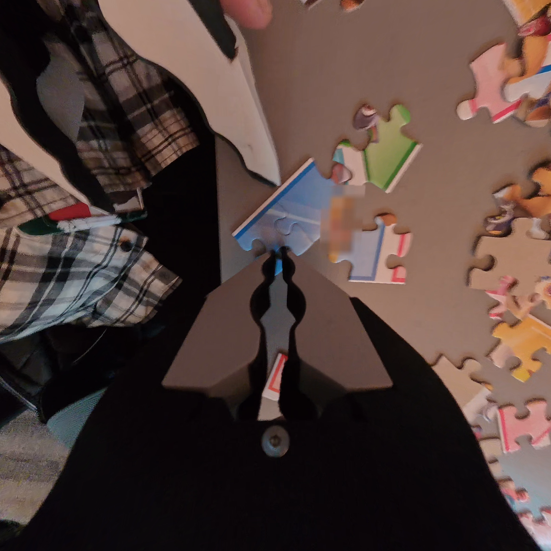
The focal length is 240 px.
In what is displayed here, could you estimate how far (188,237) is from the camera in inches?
11.05

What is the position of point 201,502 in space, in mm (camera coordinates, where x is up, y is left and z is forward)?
(-39, 13, 42)

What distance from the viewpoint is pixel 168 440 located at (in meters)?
0.050

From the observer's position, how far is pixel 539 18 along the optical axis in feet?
0.385

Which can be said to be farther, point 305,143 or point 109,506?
point 305,143

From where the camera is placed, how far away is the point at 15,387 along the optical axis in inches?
15.66

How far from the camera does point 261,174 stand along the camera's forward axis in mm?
128

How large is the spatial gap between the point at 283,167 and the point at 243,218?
0.039 meters

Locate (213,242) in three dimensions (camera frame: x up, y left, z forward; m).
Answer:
(0.041, 0.074, 0.288)

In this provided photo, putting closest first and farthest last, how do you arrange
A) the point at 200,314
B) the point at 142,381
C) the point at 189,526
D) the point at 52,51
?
the point at 189,526
the point at 142,381
the point at 200,314
the point at 52,51

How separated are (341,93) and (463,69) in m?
0.064

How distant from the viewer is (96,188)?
0.146m

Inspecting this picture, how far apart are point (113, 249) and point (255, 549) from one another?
0.875 feet

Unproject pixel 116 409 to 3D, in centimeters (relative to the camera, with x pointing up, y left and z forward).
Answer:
(-3.2, 3.9, 5.9)

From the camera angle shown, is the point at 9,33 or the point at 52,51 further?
the point at 52,51

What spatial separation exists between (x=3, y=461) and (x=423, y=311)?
2020 millimetres

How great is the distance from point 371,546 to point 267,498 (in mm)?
17

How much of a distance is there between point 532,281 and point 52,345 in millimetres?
606

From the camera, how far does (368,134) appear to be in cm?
13.6

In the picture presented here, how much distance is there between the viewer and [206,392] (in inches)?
2.47

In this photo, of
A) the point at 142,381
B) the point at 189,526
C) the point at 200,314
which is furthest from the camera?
the point at 200,314

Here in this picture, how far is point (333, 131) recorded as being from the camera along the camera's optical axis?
13.7cm

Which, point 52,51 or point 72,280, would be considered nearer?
point 52,51
